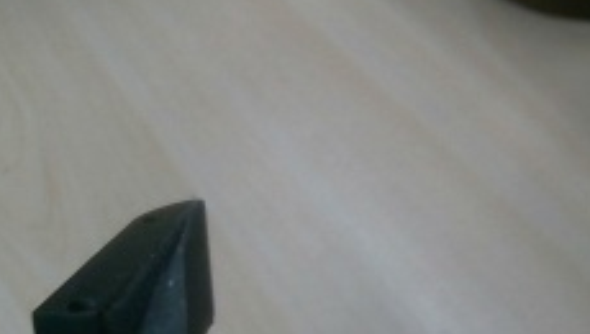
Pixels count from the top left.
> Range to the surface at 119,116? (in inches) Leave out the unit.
8.7
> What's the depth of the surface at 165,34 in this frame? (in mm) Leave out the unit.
248
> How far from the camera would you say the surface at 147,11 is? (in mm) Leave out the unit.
259
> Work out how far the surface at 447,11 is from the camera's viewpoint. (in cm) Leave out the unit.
24.0
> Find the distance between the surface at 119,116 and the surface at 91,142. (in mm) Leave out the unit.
14
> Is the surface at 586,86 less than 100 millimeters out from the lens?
no
